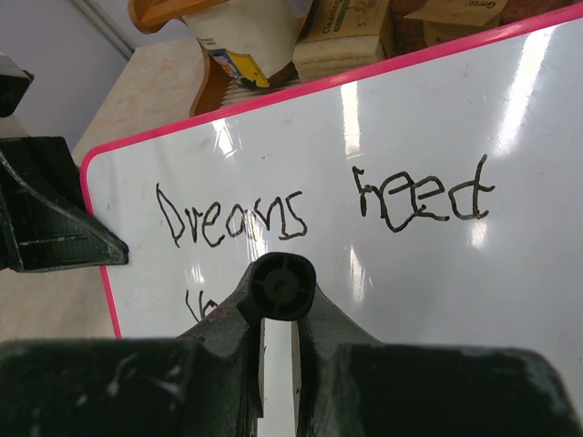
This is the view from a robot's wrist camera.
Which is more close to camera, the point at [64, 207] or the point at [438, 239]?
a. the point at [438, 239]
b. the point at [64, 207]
a. the point at [438, 239]
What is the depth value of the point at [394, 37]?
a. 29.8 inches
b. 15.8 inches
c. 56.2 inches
b. 15.8 inches
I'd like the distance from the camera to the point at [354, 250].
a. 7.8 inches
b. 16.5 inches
a. 7.8 inches
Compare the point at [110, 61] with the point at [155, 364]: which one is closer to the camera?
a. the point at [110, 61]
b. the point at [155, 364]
b. the point at [155, 364]
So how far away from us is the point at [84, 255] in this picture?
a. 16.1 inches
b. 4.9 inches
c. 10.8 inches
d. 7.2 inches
c. 10.8 inches
